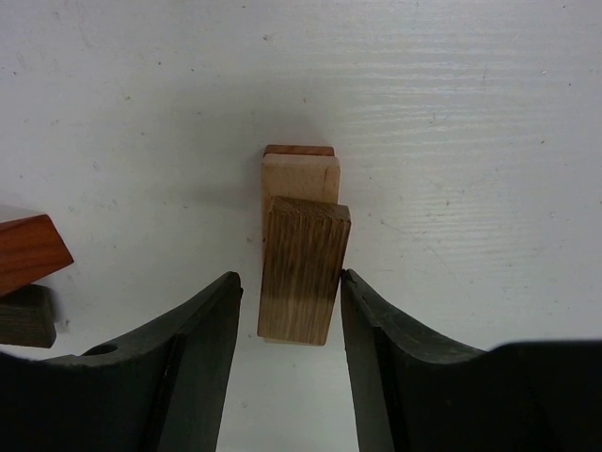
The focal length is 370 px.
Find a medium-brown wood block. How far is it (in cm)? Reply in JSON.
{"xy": [308, 178], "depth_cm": 14.0}
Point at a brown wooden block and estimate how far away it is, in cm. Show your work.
Pixel: (34, 251)
Endpoints: (10, 222), (37, 279)
Size in pixels = √((37 - 10)² + (279 - 222)²) = 63 px
Real size ≈ 3.1 cm
Distance from the camera = focal length · real size / size in pixels = 370 · 3.1 / 63 = 18.2 cm
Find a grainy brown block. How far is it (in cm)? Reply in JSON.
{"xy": [308, 231], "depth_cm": 13.3}
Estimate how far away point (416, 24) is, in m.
0.14
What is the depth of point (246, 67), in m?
0.15
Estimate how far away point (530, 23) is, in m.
0.14
